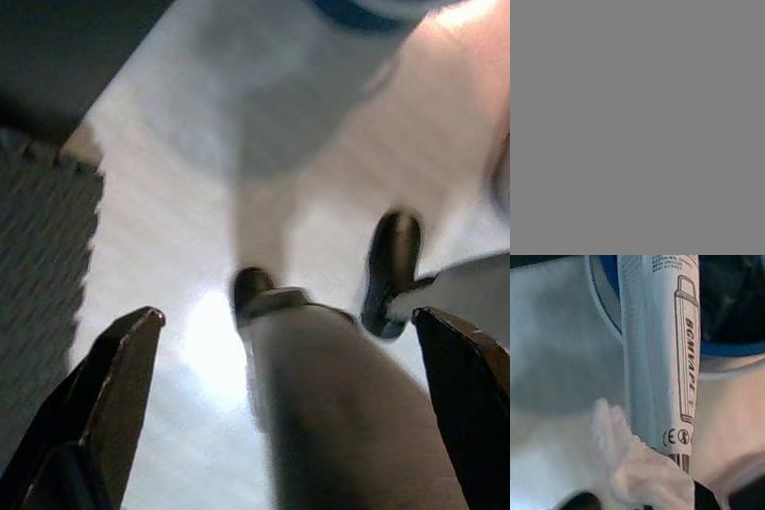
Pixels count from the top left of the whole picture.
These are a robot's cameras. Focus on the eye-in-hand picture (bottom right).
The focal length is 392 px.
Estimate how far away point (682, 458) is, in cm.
11.2
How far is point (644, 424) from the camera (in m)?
0.119
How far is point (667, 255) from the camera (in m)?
0.134
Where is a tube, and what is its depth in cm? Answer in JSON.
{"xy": [656, 317], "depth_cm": 13.1}
